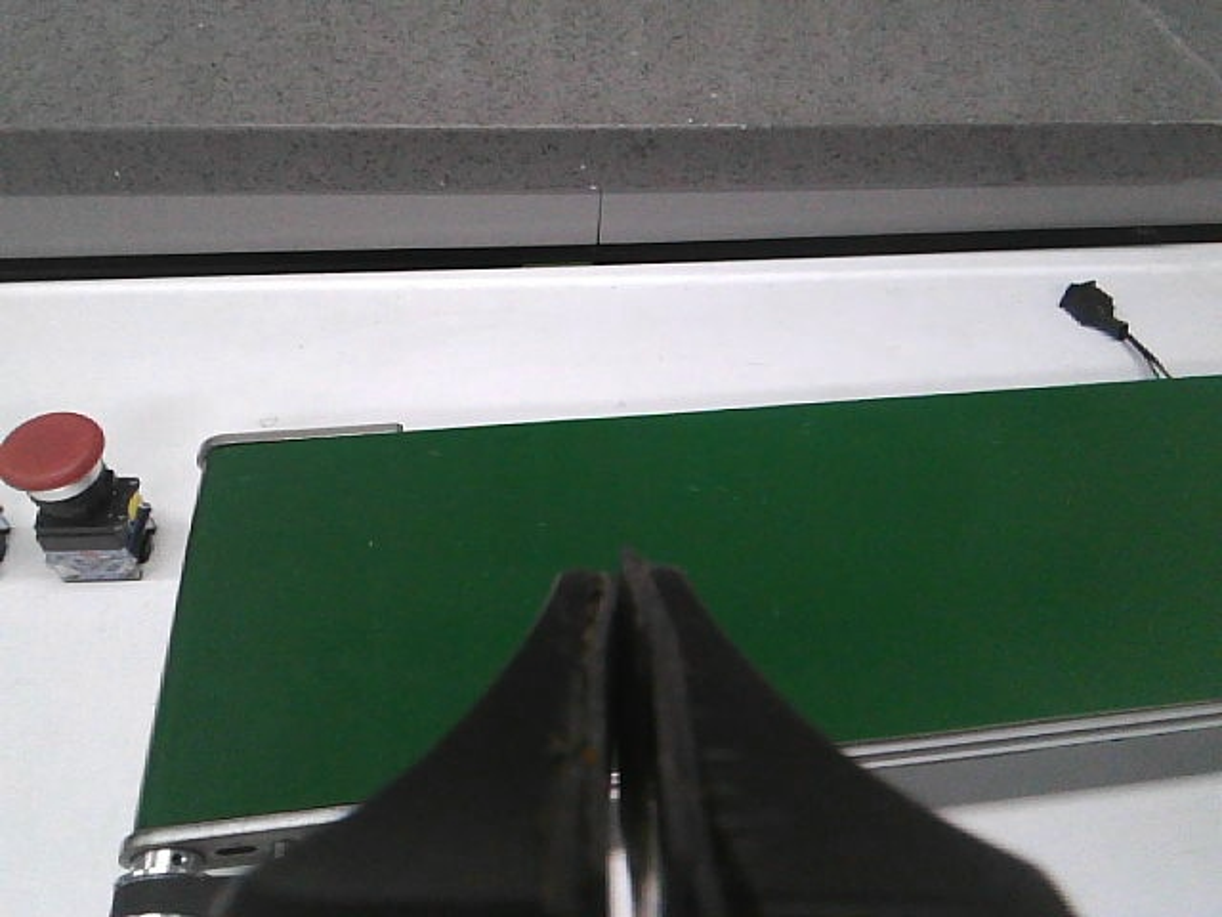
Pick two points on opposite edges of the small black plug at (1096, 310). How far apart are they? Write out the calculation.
Physical size ≈ 4.3 cm
Edges: (1069, 286), (1126, 336)
Apparent size = √((1126 - 1069)² + (336 - 286)²) = 76 px
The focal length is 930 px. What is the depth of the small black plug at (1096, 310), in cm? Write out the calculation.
Distance = focal length × physical size / apparent size = 930 × 4.3 / 76 = 52.6 cm
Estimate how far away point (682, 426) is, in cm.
39.5
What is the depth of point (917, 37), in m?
0.588
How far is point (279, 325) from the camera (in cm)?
52.3
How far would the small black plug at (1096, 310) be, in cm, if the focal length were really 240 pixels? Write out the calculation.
Distance = focal length × physical size / apparent size = 240 × 4.3 / 76 = 13.6 cm
